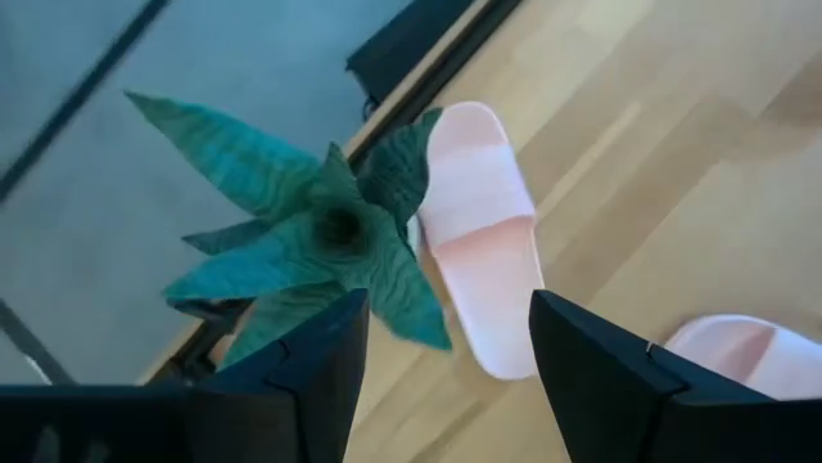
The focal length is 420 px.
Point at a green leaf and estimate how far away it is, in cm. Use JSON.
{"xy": [261, 171], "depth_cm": 23.9}
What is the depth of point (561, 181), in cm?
39.7
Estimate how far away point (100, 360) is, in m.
1.389
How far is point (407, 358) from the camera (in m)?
0.401
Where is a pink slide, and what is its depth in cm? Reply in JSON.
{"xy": [478, 206], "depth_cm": 34.4}
